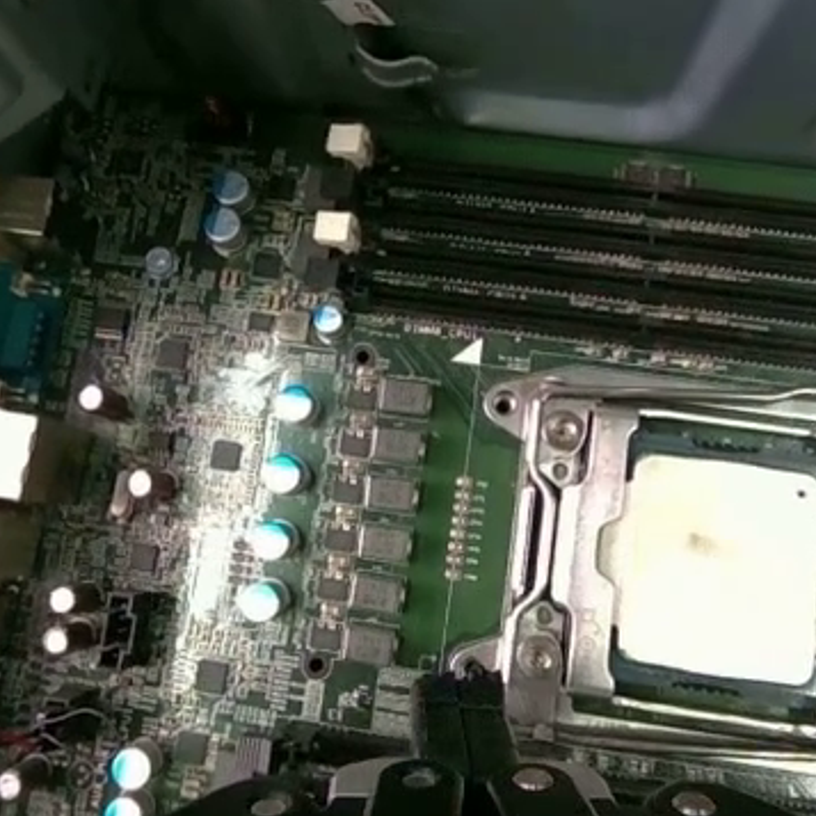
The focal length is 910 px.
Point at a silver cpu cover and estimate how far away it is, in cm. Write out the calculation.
Pixel: (723, 547)
Edges: (707, 755), (749, 392)
Size in the image = √((749 - 707)² + (755 - 392)²) = 365 px
True size ≈ 7.4 cm
Depth = focal length × true size / size in the image = 910 × 7.4 / 365 = 18.4 cm
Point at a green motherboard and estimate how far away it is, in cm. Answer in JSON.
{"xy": [195, 337], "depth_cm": 20.5}
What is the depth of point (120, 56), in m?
0.195
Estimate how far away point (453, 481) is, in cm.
19.5
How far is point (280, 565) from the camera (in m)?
0.192
